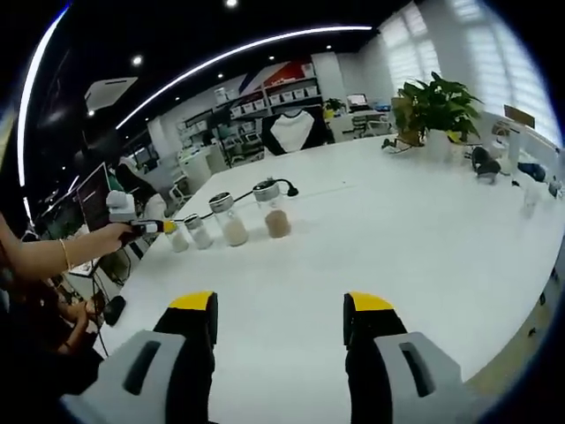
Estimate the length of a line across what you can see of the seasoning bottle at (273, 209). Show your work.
True size ≈ 13.0 cm
Edges: (263, 181), (283, 235)
Apparent size = √((283 - 263)² + (235 - 181)²) = 58 px
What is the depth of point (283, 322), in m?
0.240
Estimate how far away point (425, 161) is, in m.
0.545
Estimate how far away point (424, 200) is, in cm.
37.2
